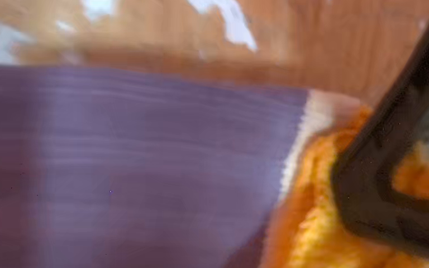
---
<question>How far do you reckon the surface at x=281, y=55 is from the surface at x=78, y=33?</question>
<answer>About 45 millimeters</answer>
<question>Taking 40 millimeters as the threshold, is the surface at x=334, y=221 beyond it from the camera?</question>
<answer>Yes</answer>
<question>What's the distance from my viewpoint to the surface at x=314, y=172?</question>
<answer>About 83 millimeters</answer>
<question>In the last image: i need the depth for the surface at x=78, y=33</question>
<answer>About 90 millimeters</answer>
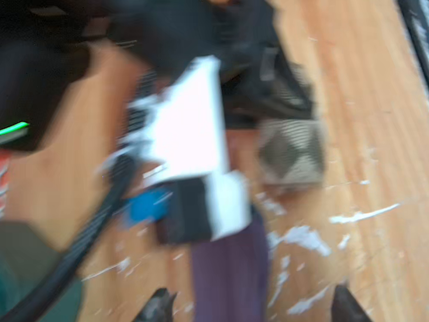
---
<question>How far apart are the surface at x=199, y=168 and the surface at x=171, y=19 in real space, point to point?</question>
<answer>About 75 millimeters</answer>
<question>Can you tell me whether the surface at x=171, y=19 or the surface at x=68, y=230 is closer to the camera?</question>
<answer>The surface at x=171, y=19</answer>
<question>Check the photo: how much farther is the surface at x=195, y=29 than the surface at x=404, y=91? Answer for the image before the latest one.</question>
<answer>About 31 millimeters</answer>
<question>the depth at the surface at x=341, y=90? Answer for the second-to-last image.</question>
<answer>About 92 millimeters</answer>
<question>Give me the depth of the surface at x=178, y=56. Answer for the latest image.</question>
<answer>About 161 millimeters</answer>
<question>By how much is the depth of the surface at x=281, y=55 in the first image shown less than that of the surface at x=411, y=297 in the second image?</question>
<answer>95 millimeters</answer>
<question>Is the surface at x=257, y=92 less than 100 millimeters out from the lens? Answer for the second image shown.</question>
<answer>No</answer>
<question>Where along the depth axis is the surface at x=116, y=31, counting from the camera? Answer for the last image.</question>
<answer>About 156 millimeters</answer>
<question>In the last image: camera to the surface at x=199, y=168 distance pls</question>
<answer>About 149 millimeters</answer>
